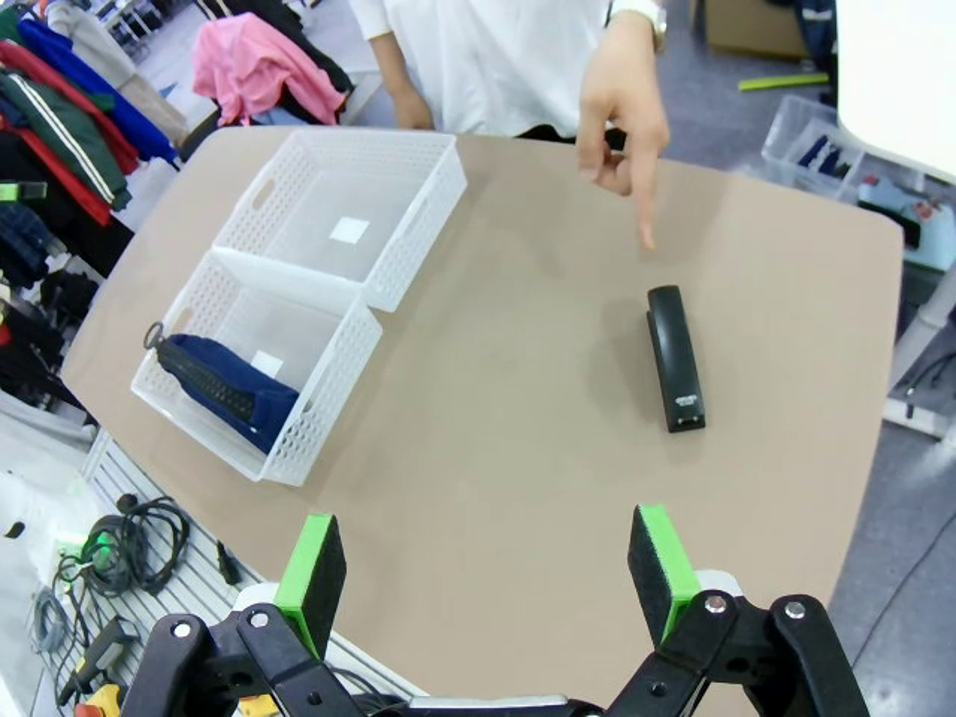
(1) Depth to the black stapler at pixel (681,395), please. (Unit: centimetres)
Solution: approx. 41.2 centimetres
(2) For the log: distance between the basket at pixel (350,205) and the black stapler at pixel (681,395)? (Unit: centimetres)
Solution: approx. 50.0 centimetres
